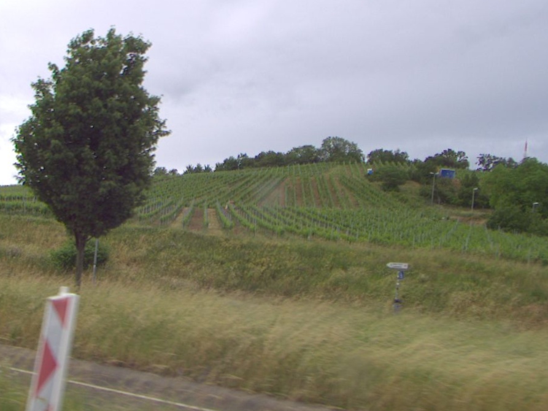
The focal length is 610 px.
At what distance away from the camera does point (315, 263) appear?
1425 inches

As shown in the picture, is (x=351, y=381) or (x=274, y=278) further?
(x=274, y=278)

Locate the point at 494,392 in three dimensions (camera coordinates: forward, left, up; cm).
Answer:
(889, -301, -251)

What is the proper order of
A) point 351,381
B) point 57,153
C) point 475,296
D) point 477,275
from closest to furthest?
point 351,381, point 57,153, point 475,296, point 477,275

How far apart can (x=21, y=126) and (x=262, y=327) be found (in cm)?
815

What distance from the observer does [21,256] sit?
32.9 meters

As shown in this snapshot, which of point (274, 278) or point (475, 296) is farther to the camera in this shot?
point (274, 278)

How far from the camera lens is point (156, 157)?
1662 centimetres

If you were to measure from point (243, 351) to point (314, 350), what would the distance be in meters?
1.24

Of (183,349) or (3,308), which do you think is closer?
(183,349)

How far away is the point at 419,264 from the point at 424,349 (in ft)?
81.3

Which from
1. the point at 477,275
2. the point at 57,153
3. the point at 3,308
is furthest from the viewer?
the point at 477,275

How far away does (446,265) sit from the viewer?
36.1 metres

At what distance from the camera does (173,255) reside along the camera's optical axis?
38.5 meters

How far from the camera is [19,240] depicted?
42040 millimetres

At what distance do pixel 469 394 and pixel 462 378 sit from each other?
0.55 meters

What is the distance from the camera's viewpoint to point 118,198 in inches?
594

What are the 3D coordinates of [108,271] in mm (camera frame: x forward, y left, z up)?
(31460, 8848, -3318)

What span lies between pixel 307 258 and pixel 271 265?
2.58 meters

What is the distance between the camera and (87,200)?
1482 cm

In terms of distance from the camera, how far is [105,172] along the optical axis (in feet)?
48.6

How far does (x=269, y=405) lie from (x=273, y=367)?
112cm

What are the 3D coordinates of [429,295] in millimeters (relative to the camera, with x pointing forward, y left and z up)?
(31994, -7563, -4388)
